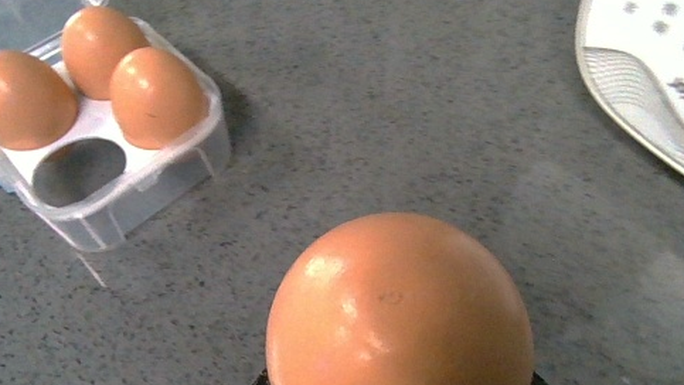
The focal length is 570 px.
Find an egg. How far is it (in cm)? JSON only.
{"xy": [400, 346], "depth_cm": 7.4}
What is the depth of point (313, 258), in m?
0.085
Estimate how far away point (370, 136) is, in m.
0.296
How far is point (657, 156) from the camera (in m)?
0.279
